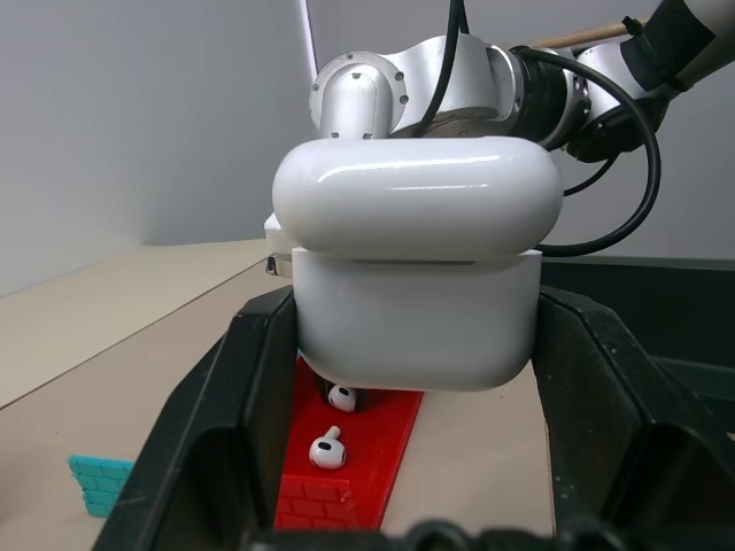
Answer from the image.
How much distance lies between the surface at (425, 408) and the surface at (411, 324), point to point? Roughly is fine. 18 centimetres.
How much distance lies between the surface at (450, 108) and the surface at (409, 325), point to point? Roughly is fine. 18 centimetres.
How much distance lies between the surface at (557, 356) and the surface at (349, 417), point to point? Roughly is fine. 19 centimetres.
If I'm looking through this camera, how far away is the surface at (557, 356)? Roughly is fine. 8 centimetres.
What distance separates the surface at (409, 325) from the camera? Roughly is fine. 9 centimetres.
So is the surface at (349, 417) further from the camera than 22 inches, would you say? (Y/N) N.
